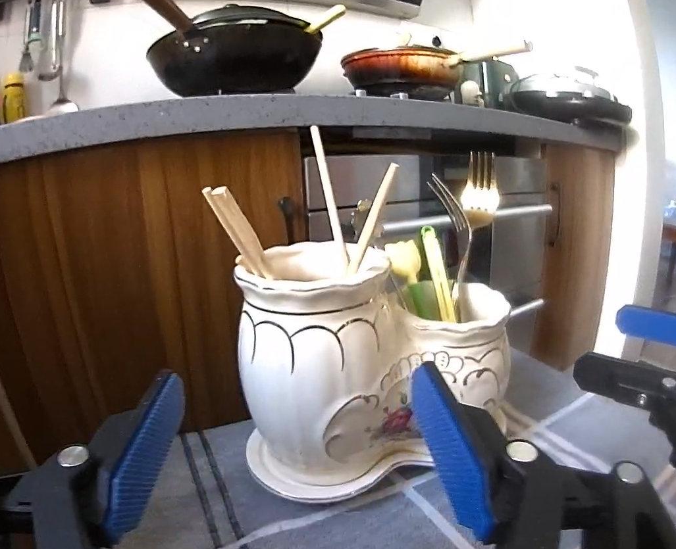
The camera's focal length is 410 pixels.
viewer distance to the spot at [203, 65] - 24 in
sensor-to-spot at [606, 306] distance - 44 in
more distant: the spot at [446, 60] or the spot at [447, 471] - the spot at [446, 60]
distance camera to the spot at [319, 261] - 10 in
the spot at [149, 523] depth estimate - 8 in
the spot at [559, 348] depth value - 41 in
